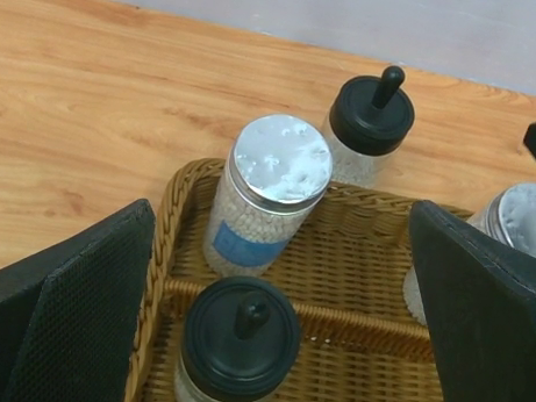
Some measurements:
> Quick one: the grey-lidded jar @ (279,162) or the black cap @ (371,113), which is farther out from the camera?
The black cap.
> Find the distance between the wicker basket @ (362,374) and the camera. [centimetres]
36.9 cm.
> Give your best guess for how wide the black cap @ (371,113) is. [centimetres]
6.6 cm.
